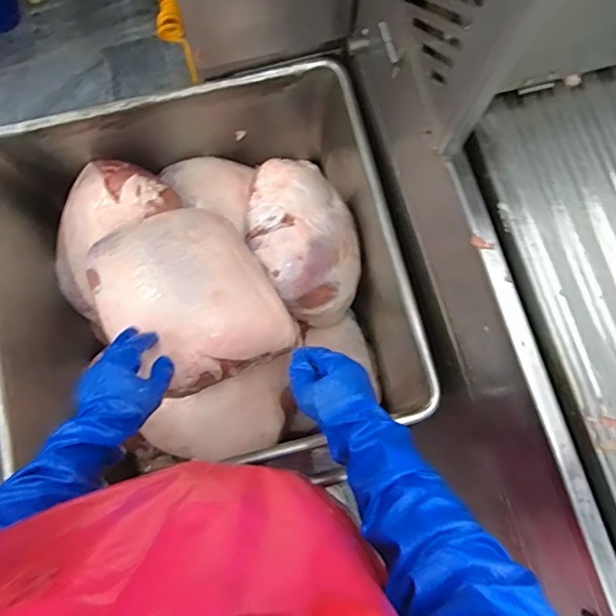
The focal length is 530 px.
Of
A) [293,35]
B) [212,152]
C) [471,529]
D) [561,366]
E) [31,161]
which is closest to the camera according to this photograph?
[471,529]

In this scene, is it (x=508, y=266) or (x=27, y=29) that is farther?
(x=27, y=29)

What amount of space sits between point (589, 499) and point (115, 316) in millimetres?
672

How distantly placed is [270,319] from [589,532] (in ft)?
1.598

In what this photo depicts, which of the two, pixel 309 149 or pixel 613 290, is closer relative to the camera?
pixel 613 290

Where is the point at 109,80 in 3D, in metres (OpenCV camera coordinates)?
(-0.672, -0.771, 1.799)

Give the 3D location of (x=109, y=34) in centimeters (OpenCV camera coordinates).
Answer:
(-68.7, -94.4, 183.3)

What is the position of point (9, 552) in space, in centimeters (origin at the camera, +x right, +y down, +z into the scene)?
(-17.3, 14.2, 30.8)

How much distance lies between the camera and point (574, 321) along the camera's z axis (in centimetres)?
58.2

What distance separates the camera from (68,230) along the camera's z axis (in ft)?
3.389

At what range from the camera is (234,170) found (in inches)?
44.82

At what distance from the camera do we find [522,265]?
604mm

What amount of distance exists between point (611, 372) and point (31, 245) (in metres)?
1.041

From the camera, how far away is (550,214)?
609mm

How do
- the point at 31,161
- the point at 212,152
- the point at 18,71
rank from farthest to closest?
the point at 18,71 → the point at 212,152 → the point at 31,161

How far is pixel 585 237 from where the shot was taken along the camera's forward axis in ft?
1.981

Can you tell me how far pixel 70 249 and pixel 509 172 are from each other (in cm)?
81.4

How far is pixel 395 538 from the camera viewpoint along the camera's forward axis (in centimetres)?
46.8

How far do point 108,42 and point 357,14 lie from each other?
1.359 m

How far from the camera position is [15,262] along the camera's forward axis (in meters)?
1.061

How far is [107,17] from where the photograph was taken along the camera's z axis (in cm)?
188.1

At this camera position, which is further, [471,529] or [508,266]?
[508,266]

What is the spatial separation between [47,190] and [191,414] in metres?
0.538
